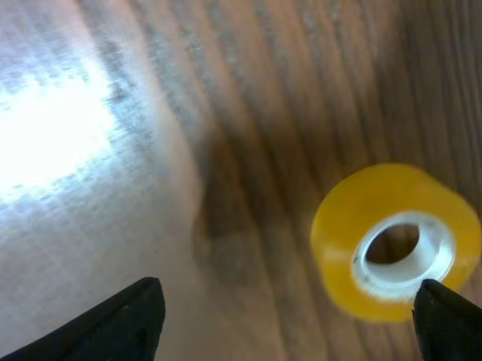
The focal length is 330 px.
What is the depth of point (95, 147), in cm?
9.8
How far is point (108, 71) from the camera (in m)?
0.091
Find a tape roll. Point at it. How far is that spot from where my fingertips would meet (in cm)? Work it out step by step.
Where the fingertips would meet: pixel (282, 296), depth ≈ 9.5 cm
Tape roll: pixel (390, 196), depth ≈ 10.6 cm
Ahead = object depth − fingertip depth = 10.6 − 9.5 = 1.1 cm
Right of the fingertips ≈ 3.5 cm
Down from the fingertips ≈ -2.9 cm
Total distance = √(ahead² + right² + down²) = √(1.1² + 3.5² + (-2.9)²) = 4.7 cm
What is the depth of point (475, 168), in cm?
12.0
